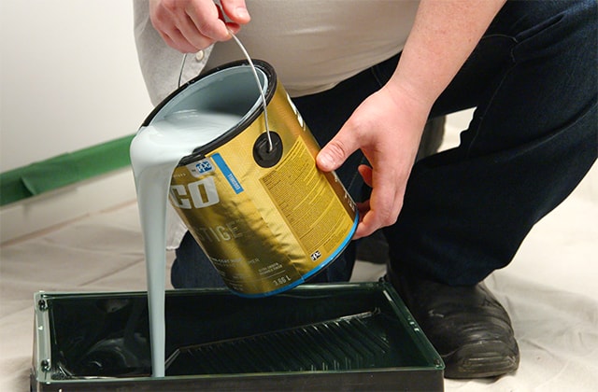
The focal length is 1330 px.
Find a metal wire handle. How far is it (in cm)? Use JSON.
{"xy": [256, 80], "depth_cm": 150.5}
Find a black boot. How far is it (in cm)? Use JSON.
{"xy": [462, 326], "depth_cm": 178.3}
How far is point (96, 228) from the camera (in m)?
2.355
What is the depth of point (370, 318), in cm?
175.6
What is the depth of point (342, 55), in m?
1.768
